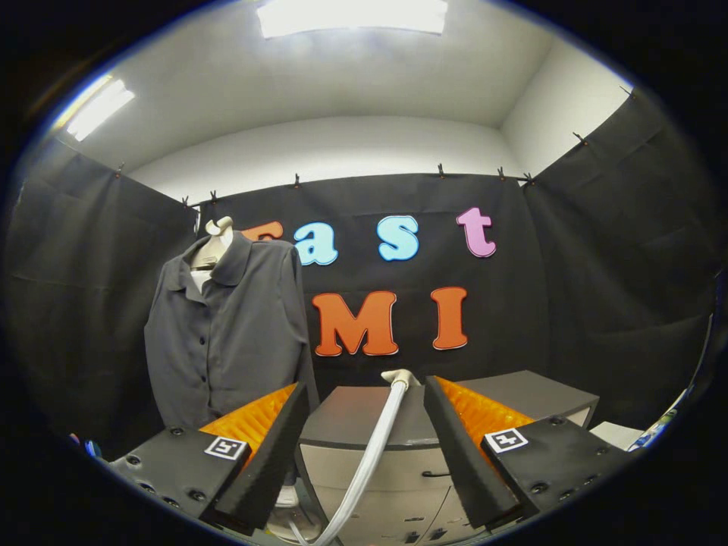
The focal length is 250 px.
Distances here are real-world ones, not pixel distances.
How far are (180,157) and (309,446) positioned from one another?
334.6cm

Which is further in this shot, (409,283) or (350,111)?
(350,111)

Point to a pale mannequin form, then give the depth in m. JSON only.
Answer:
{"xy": [214, 243], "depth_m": 0.549}

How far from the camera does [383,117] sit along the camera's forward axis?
1.963 metres

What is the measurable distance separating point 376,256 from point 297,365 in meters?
0.799

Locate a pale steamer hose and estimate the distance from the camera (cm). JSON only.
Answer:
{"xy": [368, 455], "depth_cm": 27.3}

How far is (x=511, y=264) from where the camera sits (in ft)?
3.583

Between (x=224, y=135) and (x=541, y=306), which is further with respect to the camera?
(x=224, y=135)

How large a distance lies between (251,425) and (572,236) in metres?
1.359

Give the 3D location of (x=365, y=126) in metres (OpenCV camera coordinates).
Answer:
(0.016, -1.576, 1.938)

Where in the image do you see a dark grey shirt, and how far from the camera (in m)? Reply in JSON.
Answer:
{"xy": [224, 334], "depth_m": 0.449}

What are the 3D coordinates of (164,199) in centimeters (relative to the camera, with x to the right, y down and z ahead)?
(-115.6, -51.1, 103.3)

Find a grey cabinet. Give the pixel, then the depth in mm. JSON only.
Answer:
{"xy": [357, 417], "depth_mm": 403}

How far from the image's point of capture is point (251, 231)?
48.81 inches

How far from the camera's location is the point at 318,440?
30.5 cm

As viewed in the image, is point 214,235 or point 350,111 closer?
point 214,235

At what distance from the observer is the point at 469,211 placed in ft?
3.849

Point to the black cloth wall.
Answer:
[592,265]

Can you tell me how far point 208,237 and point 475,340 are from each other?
1148 mm

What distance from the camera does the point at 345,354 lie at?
107.9 centimetres

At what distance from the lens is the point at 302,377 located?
0.435m

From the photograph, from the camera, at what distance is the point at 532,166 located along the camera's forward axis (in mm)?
1540
